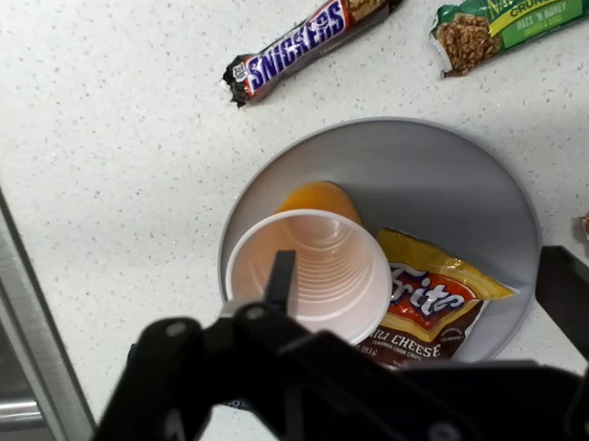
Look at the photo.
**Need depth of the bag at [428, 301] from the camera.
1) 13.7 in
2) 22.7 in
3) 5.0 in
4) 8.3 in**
1

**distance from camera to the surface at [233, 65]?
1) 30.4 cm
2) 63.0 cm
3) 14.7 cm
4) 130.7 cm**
1

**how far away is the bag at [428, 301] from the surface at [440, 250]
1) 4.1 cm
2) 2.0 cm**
1

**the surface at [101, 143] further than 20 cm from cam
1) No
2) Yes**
2

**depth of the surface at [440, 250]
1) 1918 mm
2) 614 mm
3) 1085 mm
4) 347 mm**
4

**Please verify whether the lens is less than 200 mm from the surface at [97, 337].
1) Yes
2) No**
2

